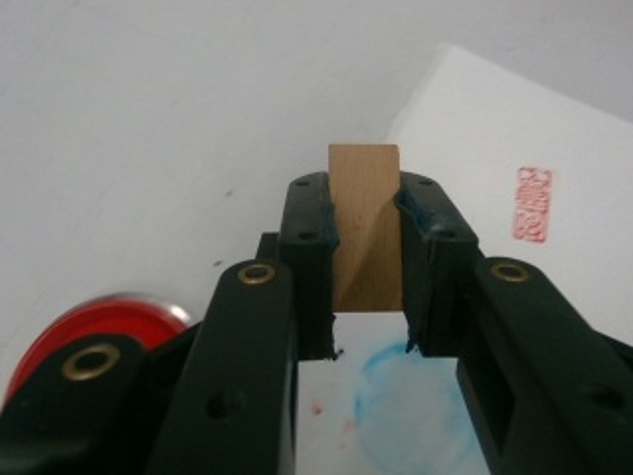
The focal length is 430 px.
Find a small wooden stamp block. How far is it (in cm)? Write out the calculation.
Pixel: (364, 198)
Opposite edges: (364, 144), (366, 309)
Apparent size = √((366 - 364)² + (309 - 144)²) = 165 px
Actual size ≈ 3.7 cm
Distance from the camera = focal length · actual size / apparent size = 430 · 3.7 / 165 = 9.6 cm
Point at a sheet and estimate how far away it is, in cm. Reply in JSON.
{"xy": [632, 228], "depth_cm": 17.4}
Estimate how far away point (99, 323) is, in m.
0.162
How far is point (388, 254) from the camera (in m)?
0.097
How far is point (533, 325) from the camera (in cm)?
6.4
